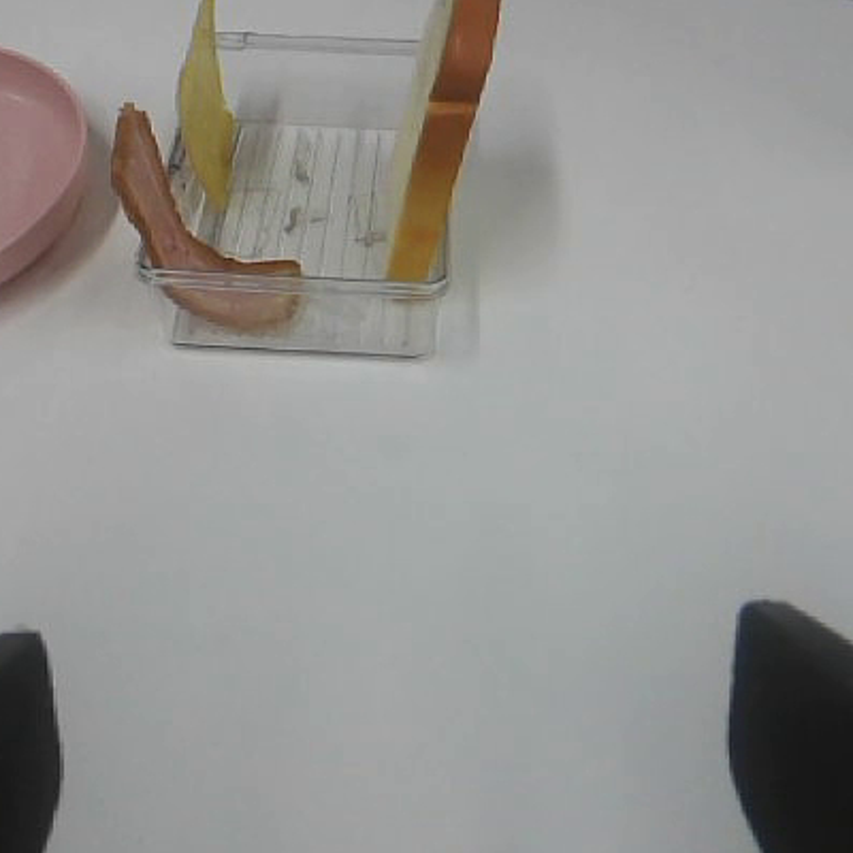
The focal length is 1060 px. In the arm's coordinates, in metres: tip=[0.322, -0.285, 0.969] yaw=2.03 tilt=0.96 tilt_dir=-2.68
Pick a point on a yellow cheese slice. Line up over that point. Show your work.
Yellow cheese slice: pixel (203, 116)
Where the gripper would land: below the picture
Error right in the picture ≈ -0.076 m
Error up in the picture ≈ 0.374 m
Picture right, in the arm's axes = (cos(yaw), sin(yaw)) = (cos(2.03), sin(2.03)) = (-0.443, 0.896)
Picture up, in the arm's axes = (-sin(yaw), cos(yaw)) = (-0.896, -0.443)
Move = error right × picture right + error up × picture up = -0.076 × (-0.443, 0.896) + 0.374 × (-0.896, -0.443) = (-0.301, -0.234) m
Target = tip + move = (0.322, -0.285) + (-0.301, -0.234) = (0.021, -0.519) m
Length of the move = √((-0.301)² + (-0.234)²) = 0.381 m
Lined up already (within 0.02 m)? 0.381 ≥ 0.02, so no
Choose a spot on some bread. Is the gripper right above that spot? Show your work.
Bread: pixel (465, 15)
Where the gripper would land: below the picture
Error right in the picture ≈ 0.041 m
Error up in the picture ≈ 0.328 m
Picture right, in the arm's axes = (cos(yaw), sin(yaw)) = (cos(2.03), sin(2.03)) = (-0.443, 0.896)
Picture up, in the arm's axes = (-sin(yaw), cos(yaw)) = (-0.896, -0.443)
Move = error right × picture right + error up × picture up = 0.041 × (-0.443, 0.896) + 0.328 × (-0.896, -0.443) = (-0.312, -0.109) m
Target = tip + move = (0.322, -0.285) + (-0.312, -0.109) = (0.010, -0.394) m
Length of the move = √((-0.312)² + (-0.109)²) = 0.330 m
Lined up (within 0.02 m)? 0.330 ≥ 0.02, so no
